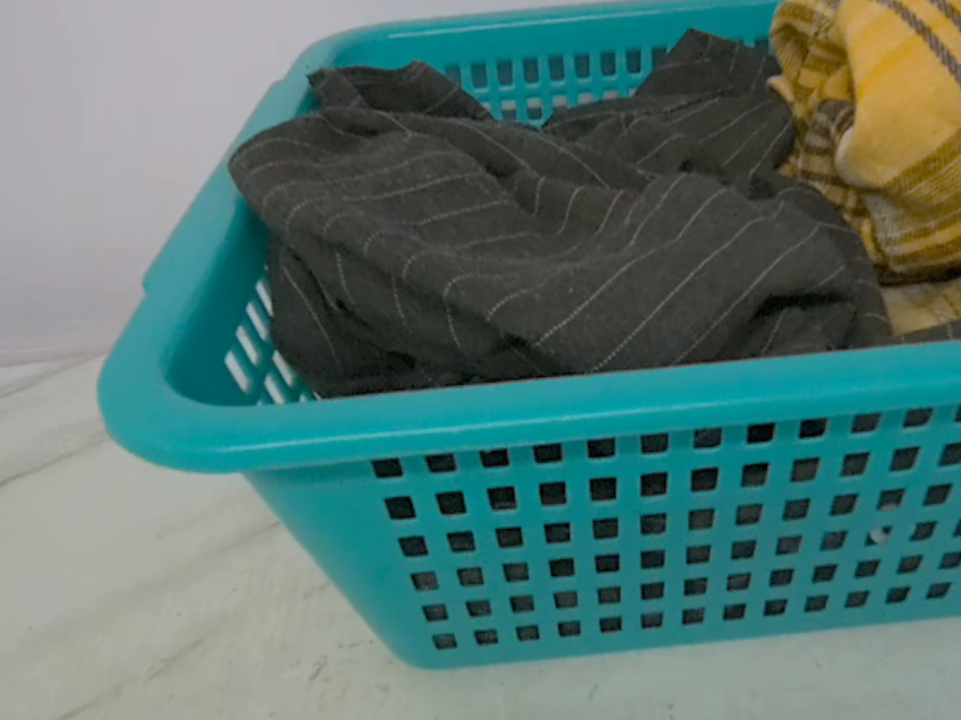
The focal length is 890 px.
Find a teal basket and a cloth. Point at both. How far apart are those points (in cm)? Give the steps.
Teal basket: pixel (537, 518), depth: about 19.2 cm
Cloth: pixel (607, 239), depth: about 22.2 cm
Gap in the image plane: about 6.4 cm
Depth gap = 22.2 - 19.2 = 3.0 cm
Total distance = sqrt(gap in the image plane^2 + depth gap^2) = sqrt(6.4^2 + 3.0^2) = 7.1 cm
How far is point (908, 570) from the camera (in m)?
0.226
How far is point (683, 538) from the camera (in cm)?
20.3
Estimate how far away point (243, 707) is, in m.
0.239
